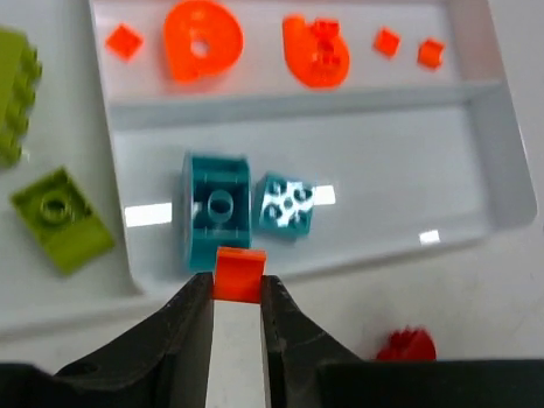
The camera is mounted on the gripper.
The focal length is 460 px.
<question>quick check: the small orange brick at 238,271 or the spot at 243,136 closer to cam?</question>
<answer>small orange brick at 238,271</answer>
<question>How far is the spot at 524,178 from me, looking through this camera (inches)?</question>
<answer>12.2</answer>
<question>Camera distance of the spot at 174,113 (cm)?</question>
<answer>26.0</answer>
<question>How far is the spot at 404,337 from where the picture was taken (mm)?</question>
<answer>272</answer>
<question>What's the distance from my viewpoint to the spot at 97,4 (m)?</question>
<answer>0.274</answer>
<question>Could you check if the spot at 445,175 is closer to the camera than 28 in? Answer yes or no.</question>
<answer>Yes.</answer>
